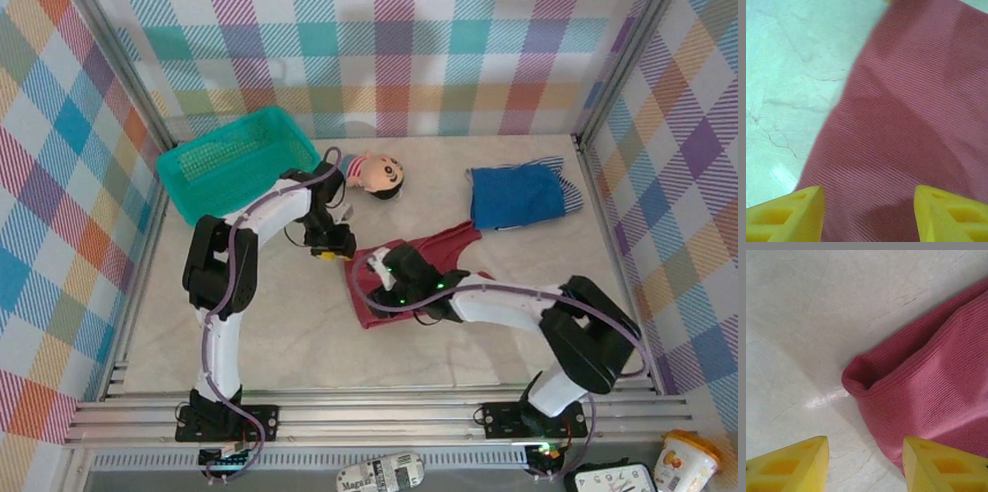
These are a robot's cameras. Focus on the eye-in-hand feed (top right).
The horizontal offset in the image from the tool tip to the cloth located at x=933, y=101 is 4 centimetres to the right.
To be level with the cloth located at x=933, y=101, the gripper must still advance 6 centimetres.
